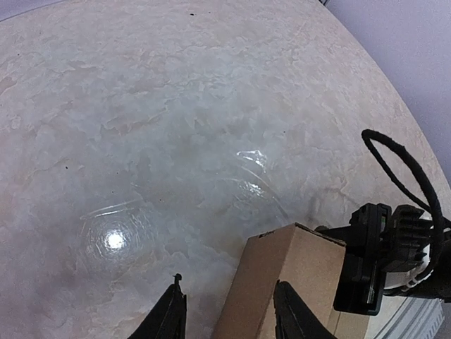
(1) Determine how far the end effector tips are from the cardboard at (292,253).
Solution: Roughly 0.08 metres.
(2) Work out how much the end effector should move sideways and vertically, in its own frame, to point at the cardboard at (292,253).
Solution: Right: 0.04 metres, then down: 0.03 metres.
